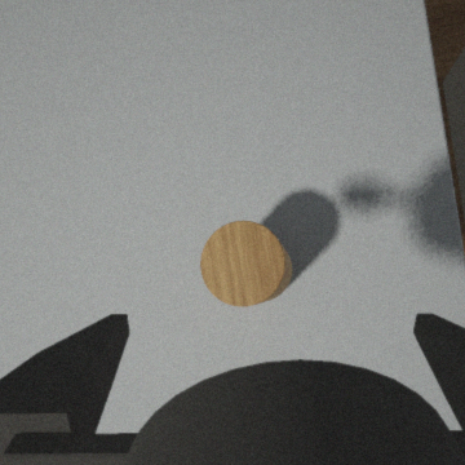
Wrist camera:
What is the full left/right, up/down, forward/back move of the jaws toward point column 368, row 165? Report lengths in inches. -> right 3.7 inches, up 0.1 inches and forward 8.2 inches
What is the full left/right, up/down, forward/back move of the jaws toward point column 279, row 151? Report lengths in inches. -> right 0.8 inches, up 0.5 inches and forward 9.0 inches
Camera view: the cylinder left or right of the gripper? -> left
